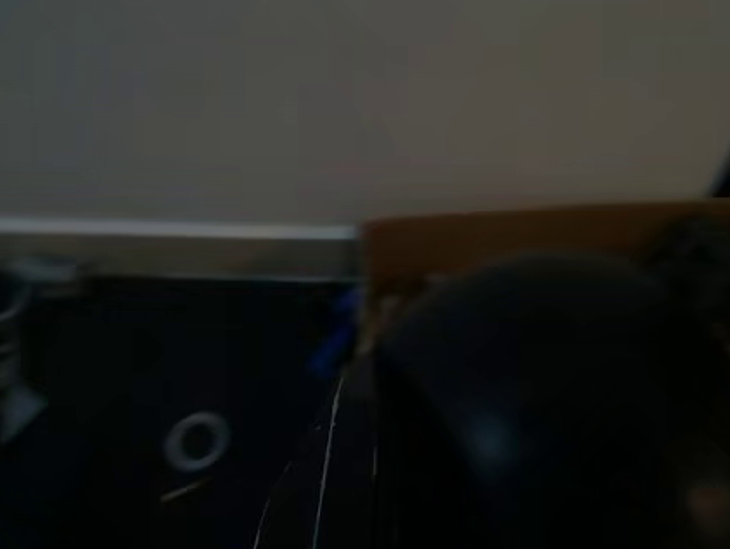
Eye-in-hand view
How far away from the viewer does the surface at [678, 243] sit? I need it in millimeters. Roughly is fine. 649 millimeters
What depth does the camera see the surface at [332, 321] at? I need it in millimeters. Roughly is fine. 739 millimeters
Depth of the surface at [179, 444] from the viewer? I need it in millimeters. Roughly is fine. 682 millimeters
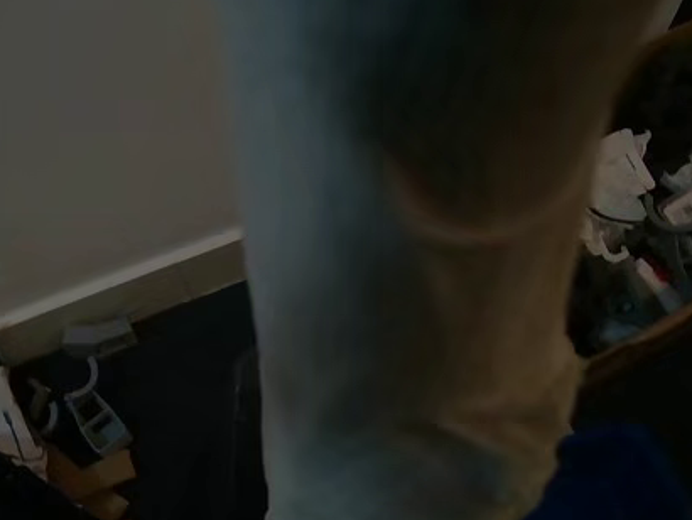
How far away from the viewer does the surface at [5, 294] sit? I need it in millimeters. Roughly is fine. 647 millimeters
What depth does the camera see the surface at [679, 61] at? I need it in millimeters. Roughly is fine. 758 millimeters
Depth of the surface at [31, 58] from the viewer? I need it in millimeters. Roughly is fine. 455 millimeters
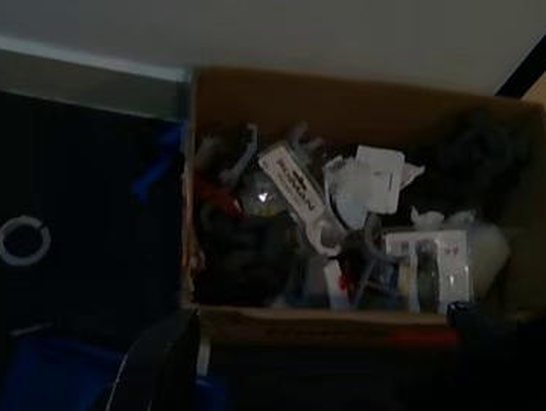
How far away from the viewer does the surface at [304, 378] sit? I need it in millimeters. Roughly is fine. 644 millimeters
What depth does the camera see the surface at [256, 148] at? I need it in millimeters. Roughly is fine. 641 millimeters
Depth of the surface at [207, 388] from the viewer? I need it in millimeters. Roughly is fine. 554 millimeters
